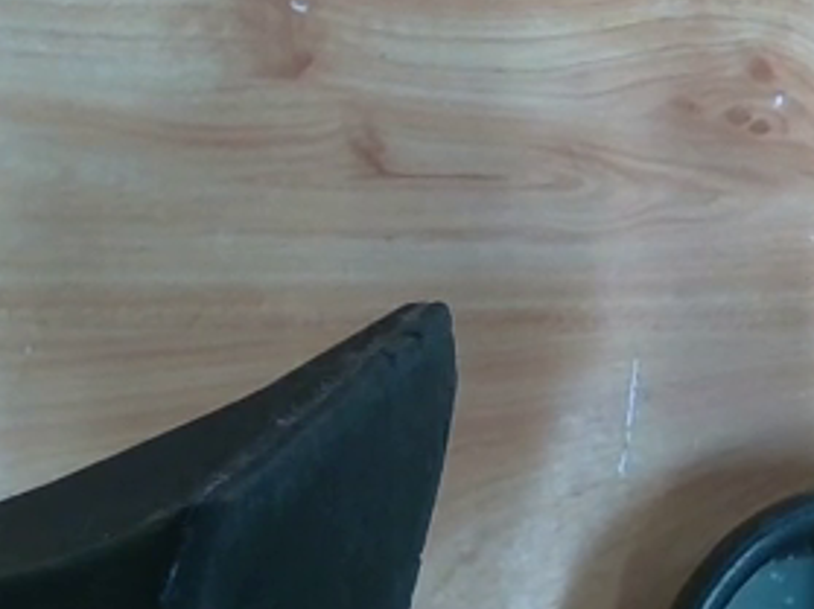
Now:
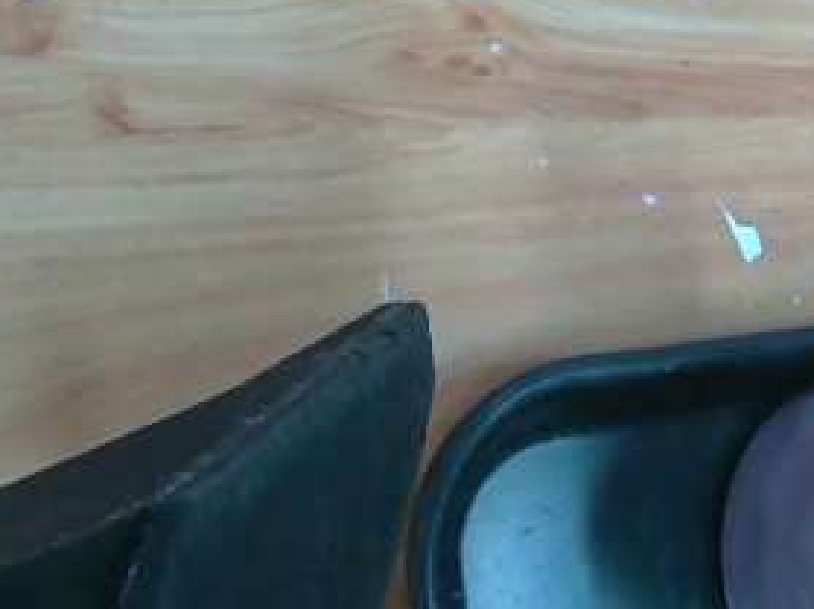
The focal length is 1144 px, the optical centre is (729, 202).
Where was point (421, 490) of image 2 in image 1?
out of view
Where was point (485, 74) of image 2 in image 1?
[764, 131]
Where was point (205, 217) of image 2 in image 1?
[455, 279]
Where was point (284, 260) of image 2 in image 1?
[532, 335]
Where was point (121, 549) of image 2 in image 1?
on the gripper
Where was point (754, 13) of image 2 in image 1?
out of view
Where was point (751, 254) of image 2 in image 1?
out of view
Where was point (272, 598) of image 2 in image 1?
on the gripper
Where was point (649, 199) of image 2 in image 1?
out of view
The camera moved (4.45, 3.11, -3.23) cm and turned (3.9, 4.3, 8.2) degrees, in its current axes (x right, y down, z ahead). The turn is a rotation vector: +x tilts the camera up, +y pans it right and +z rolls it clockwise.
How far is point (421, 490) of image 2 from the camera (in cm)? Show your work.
In image 1: out of view, so can't triangulate
Depth by eye ~ 21.4 cm
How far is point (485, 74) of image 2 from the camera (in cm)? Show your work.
In image 1: (764, 131)
Lens distortion: small
Corrected for the turn = (764, 131) rotated by (-3.9, -4.3, -8.2) degrees = (673, 211)
Disparity in x = 673 - 485 = 188 px
Pixels from centre = 673 - 729 = -56 px
Depth = (focal length * move right - pixels from centre * move ahead) / disparity = (1144 * 4.45 - (-56) * (-3.23)) / 188 = (5090.8 - 180.88) / 188 = 4909.92 / 188 = 26.1 cm
